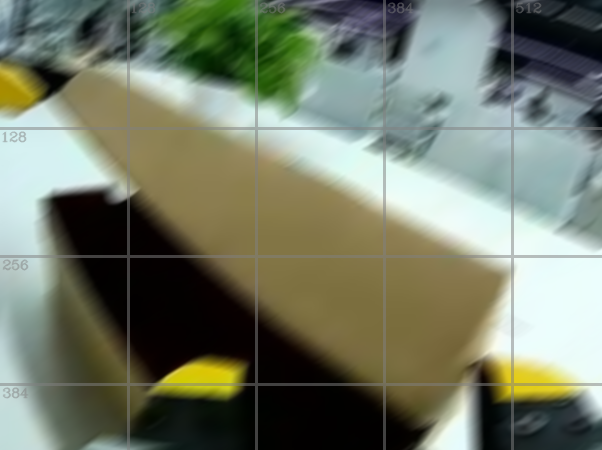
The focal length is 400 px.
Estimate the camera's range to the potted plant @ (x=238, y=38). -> 693 millimeters.
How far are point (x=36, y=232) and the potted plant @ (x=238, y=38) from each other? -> 526 millimeters.
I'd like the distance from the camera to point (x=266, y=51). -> 719 millimeters.
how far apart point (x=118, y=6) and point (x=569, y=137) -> 6086 millimeters.
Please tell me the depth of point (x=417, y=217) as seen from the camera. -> 682 millimeters.
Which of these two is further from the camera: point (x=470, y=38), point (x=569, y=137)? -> Point (x=470, y=38).
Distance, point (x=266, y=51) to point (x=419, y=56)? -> 4934 millimeters.
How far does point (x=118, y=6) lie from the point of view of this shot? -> 4810 millimeters.
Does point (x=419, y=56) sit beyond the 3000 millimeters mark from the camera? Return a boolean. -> True
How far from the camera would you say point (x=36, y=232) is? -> 355 millimeters.
